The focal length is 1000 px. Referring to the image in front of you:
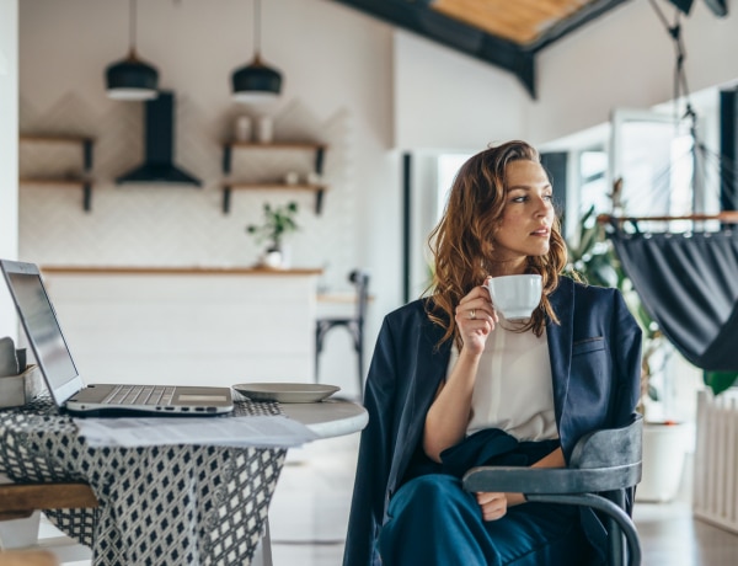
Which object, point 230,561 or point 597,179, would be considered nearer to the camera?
point 230,561

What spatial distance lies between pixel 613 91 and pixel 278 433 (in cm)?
526

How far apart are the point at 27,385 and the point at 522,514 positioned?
900 millimetres

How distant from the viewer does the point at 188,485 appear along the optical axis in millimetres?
1491

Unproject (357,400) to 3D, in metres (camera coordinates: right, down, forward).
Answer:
(-0.09, 0.92, 7.83)

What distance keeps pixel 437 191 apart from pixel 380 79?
3.37 feet

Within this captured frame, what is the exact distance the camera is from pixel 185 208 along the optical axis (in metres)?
7.93

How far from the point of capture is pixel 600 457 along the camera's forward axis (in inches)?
66.5

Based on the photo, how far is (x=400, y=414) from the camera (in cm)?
197

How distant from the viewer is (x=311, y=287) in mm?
5648

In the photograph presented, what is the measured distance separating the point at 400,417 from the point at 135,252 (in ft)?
20.4

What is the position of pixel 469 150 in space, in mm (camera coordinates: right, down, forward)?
(803, -1059, 8016)

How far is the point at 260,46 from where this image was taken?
8055mm

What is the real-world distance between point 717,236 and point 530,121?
4265mm

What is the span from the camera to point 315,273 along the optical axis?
18.4 feet

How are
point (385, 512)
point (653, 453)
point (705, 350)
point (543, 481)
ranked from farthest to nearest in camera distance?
1. point (653, 453)
2. point (705, 350)
3. point (385, 512)
4. point (543, 481)

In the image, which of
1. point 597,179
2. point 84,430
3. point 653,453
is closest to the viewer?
point 84,430

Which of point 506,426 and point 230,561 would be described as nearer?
point 230,561

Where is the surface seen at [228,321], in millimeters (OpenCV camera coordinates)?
(-784, 216, 5570)

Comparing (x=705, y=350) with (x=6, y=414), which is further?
(x=705, y=350)

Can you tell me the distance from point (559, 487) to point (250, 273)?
406cm

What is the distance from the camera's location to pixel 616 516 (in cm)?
165

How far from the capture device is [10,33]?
2.95 m
